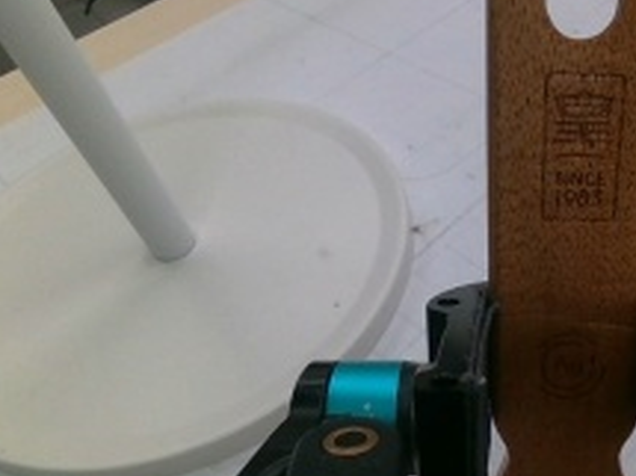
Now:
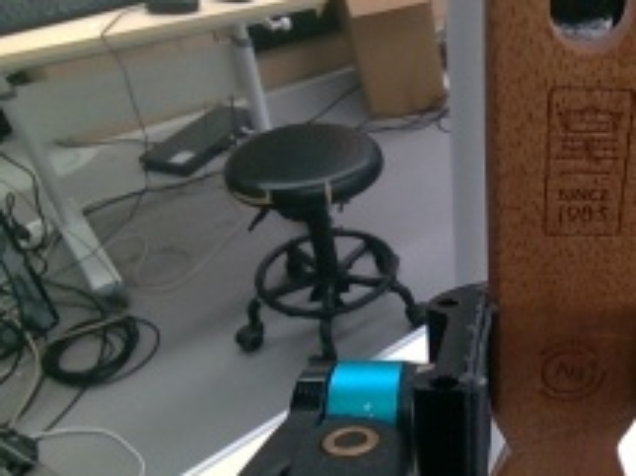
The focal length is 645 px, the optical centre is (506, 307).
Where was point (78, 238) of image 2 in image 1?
out of view
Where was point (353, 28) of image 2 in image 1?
out of view
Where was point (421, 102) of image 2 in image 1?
out of view
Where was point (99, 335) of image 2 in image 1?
out of view
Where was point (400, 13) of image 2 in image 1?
out of view
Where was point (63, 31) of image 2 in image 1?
out of view
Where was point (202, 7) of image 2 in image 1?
out of view
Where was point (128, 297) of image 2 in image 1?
out of view
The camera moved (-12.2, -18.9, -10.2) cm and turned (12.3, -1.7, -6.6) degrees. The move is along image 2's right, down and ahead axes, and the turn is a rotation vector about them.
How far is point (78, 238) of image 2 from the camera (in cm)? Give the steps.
Match in image 1: out of view, so can't triangulate
Depth by eye ≈ 167.7 cm
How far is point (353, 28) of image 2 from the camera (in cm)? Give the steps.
Match in image 1: out of view, so can't triangulate
Depth by eye ≈ 212.6 cm
